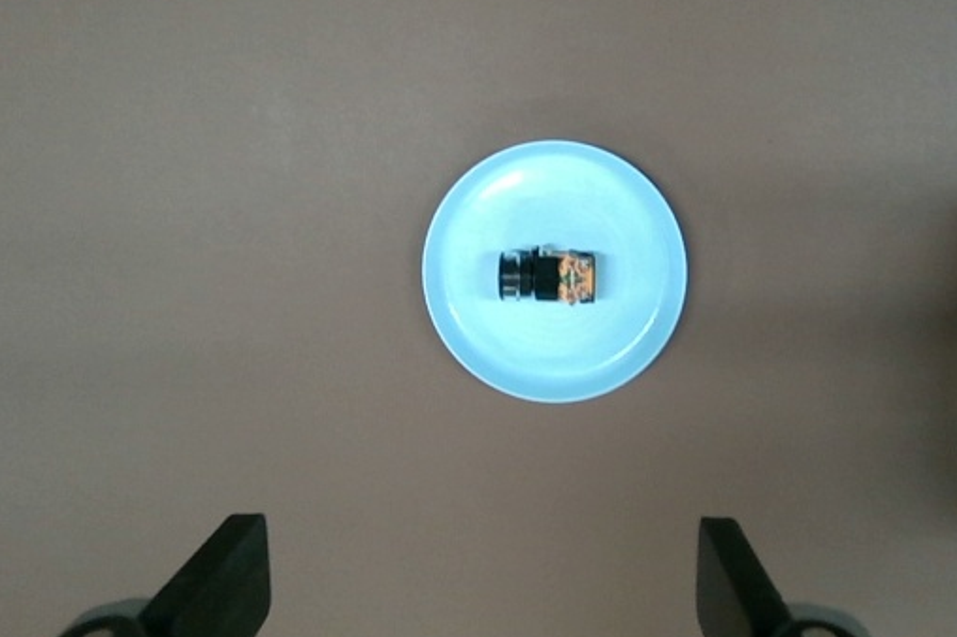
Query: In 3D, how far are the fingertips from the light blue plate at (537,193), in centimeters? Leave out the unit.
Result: 37.4
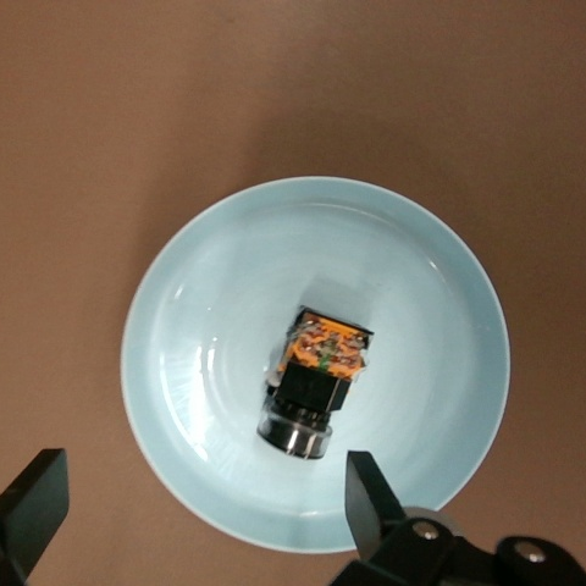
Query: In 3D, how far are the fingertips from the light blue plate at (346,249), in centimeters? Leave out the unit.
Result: 12.7
